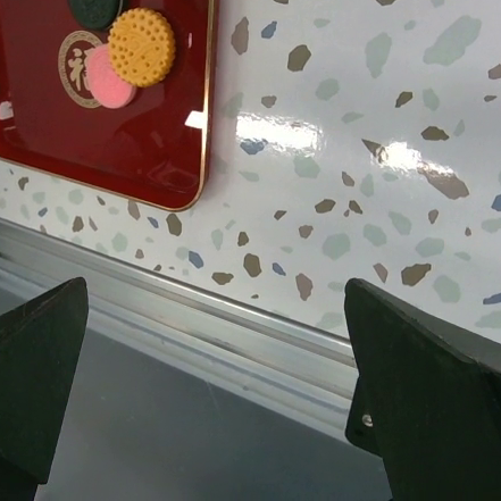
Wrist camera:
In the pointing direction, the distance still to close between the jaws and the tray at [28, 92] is 25.2 centimeters.
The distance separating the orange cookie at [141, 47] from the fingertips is 20.2 centimeters.
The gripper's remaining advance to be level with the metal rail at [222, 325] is 9.5 centimeters.
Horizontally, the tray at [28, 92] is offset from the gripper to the left.
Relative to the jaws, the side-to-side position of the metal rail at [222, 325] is 0.4 centimeters to the right.
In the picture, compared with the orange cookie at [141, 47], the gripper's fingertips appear lower.
